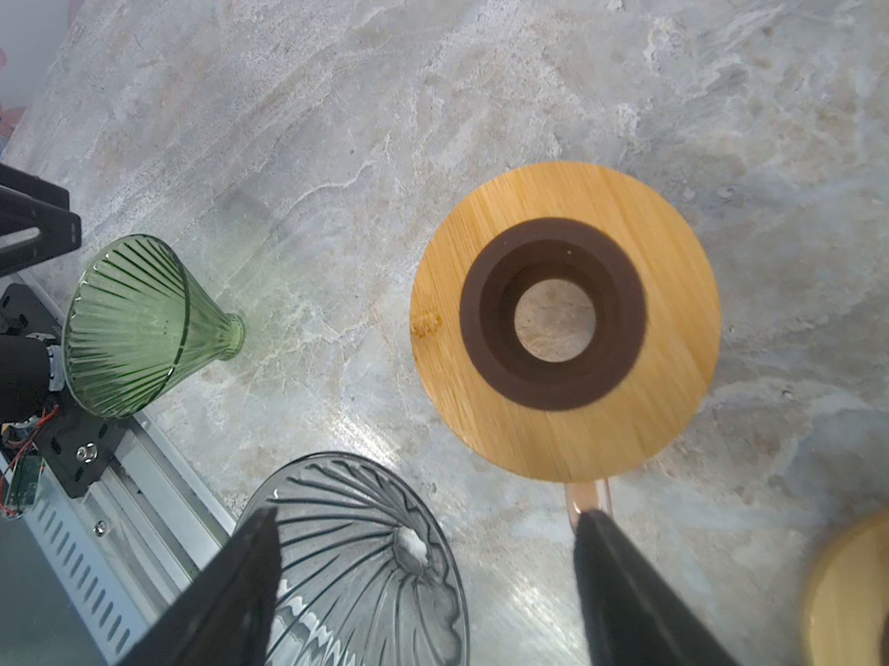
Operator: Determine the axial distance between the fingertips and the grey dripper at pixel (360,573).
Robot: roughly 10.1 centimetres
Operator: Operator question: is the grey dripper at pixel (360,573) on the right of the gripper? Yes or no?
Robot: no
